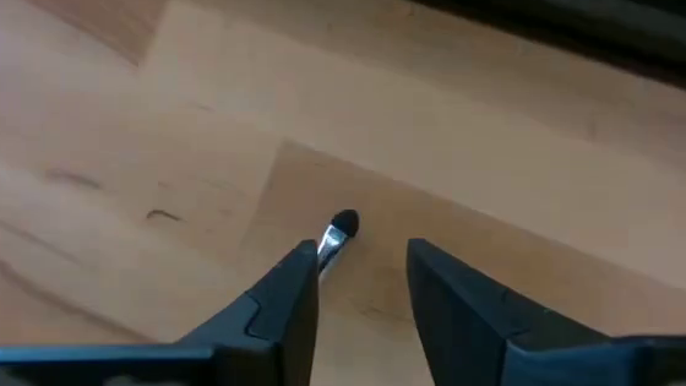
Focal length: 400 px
Q1. The point at (542, 112) is how far from the camera, in centimetres?
A1. 11.9

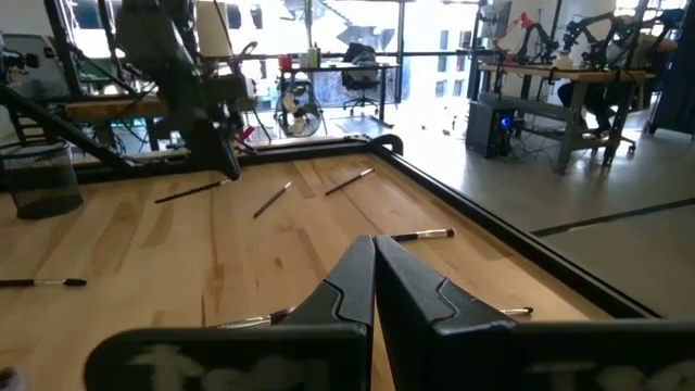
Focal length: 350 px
Q2. The point at (279, 103) is how far from the camera, in centimetres?
A2. 393.4

